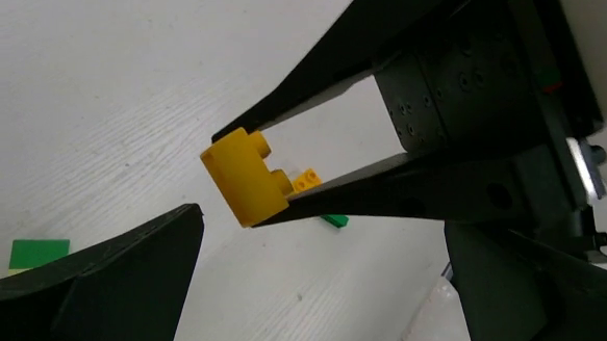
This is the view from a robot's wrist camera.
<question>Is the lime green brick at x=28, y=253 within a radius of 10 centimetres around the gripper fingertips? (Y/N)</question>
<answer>N</answer>
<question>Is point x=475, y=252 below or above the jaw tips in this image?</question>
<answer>below</answer>
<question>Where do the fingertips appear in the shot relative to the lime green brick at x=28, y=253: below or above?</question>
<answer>above</answer>
